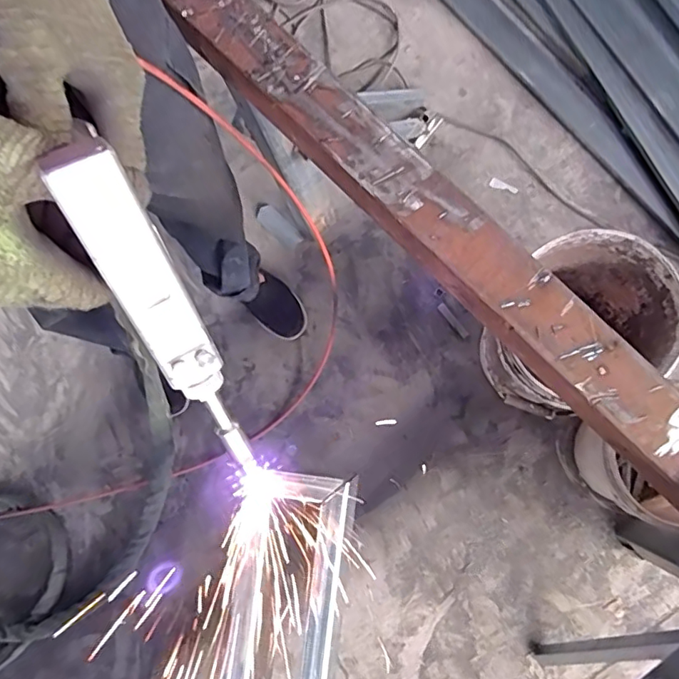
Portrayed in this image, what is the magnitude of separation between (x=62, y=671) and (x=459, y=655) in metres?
0.92

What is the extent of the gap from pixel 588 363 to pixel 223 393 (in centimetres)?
91.2

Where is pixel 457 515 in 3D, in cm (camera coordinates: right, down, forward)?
(27.1, 40.3, 115.4)

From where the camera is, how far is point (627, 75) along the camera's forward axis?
124.3 cm

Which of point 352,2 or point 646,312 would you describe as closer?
point 646,312

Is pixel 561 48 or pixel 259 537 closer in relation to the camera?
pixel 259 537

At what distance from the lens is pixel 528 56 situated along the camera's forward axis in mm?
1333

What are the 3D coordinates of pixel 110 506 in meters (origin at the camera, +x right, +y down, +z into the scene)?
(-0.543, 0.405, 1.261)

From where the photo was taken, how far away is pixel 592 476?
3.642 feet

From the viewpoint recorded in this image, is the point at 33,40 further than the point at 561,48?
No

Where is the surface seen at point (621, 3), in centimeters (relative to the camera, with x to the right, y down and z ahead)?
(67.0, -78.3, 126.9)

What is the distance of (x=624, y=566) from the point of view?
109.2 cm

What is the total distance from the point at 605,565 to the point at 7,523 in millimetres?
1400

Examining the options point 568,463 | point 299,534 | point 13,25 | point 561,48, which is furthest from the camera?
point 561,48

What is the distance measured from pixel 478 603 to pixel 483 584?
1.65 inches

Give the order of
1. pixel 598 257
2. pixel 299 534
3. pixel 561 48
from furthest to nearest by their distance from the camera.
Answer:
pixel 561 48 → pixel 598 257 → pixel 299 534

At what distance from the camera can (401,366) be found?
1243 mm

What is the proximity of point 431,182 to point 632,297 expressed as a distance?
576 mm

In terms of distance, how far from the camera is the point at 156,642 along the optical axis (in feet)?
3.91

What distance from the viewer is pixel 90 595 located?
120.9 cm

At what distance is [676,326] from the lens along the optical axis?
0.85 metres

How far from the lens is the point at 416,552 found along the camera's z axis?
1.15m

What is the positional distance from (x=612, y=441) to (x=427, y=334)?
66.9cm
